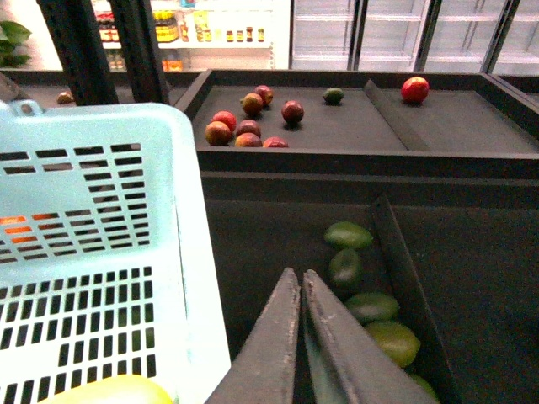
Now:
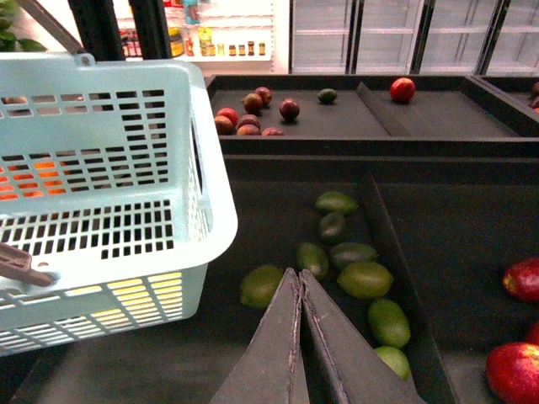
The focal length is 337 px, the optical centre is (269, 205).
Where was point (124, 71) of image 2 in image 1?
[83, 123]
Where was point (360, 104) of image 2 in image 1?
[369, 106]
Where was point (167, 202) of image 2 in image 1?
[148, 270]
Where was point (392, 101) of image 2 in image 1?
[404, 102]
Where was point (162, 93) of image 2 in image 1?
[138, 147]
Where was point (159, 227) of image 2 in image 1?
[137, 308]
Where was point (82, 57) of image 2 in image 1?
[22, 105]
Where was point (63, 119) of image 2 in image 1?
[5, 181]
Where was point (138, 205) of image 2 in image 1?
[111, 275]
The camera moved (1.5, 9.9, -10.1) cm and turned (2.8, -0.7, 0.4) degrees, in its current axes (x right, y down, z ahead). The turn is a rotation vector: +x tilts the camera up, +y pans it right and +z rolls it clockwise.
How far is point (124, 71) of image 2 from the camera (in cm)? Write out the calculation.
In image 1: (83, 123)
Lens distortion: small
Corrected for the turn = (83, 123) rotated by (-2.8, 0.7, -0.4) degrees = (90, 142)
Parallax in y = 142 - 71 = 71 px
Pixels from centre = 142 - 205 = -63 px
Depth = (focal length · move down - pixels from centre · move ahead) / parallax = (337 · 9.9 - (-63) · (-10.1)) / 71 = (3336.3 - 636.3) / 71 = 2700 / 71 = 38.0 cm
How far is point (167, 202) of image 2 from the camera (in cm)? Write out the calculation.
In image 1: (148, 270)
Lens distortion: small
Corrected for the turn = (148, 270) rotated by (-2.8, 0.7, -0.4) degrees = (152, 288)
Parallax in y = 288 - 202 = 86 px
Pixels from centre = 288 - 205 = 83 px
Depth = (focal length · move down - pixels from centre · move ahead) / parallax = (337 · 9.9 - 83 · (-10.1)) / 86 = (3336.3 - (-838.3)) / 86 = 4174.6 / 86 = 48.5 cm
